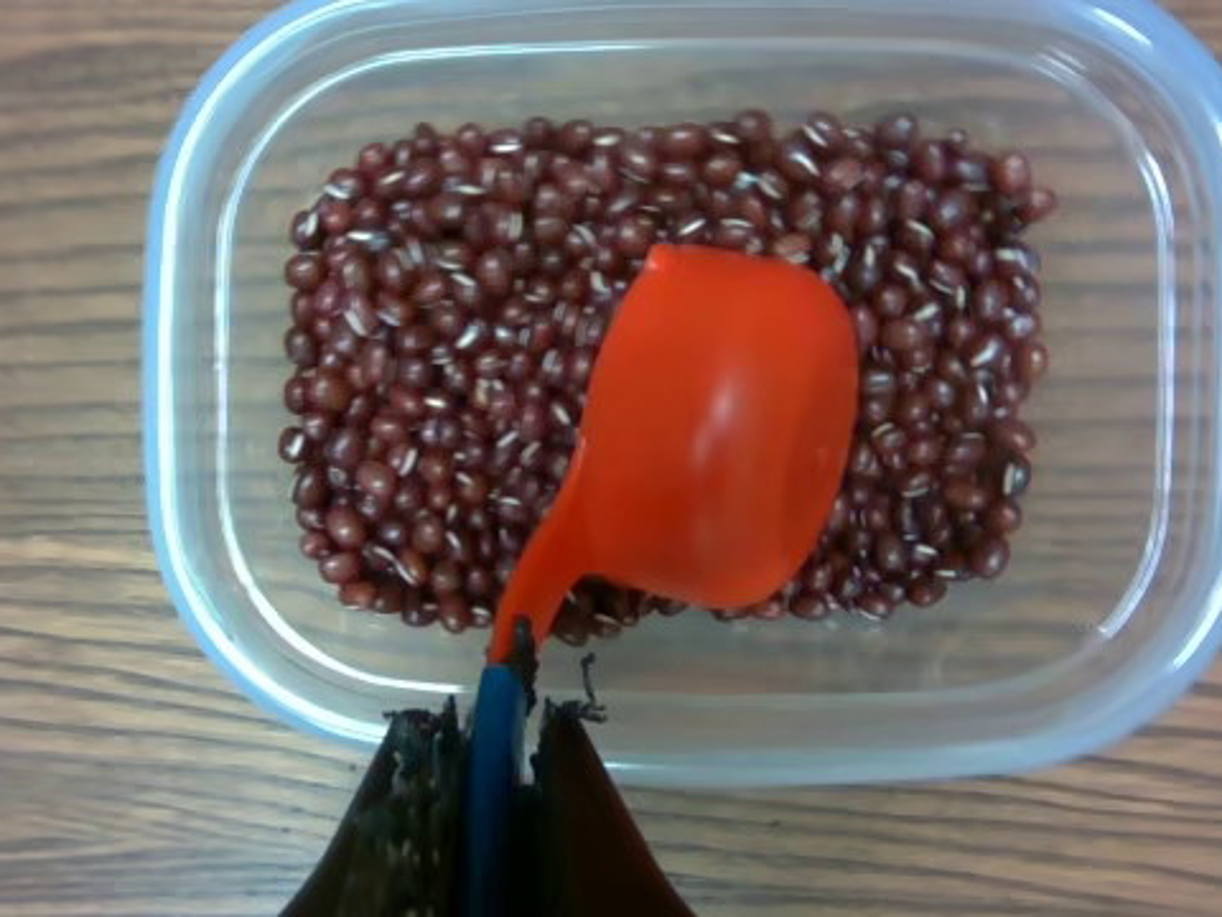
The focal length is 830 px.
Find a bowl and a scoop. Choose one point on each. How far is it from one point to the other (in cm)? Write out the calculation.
Bowl: at (1006, 678), depth ≈ 18.5 cm
Scoop: at (693, 500), depth ≈ 12.8 cm
Offset across the image ≈ 9.4 cm
Depth offset = 18.5 − 12.8 = 5.7 cm
Distance = √(offset across the image² + depth offset²) = √(9.4² + 5.7²) = 11.0 cm
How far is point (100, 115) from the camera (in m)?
0.194
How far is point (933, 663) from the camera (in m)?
0.186
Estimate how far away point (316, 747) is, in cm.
19.5
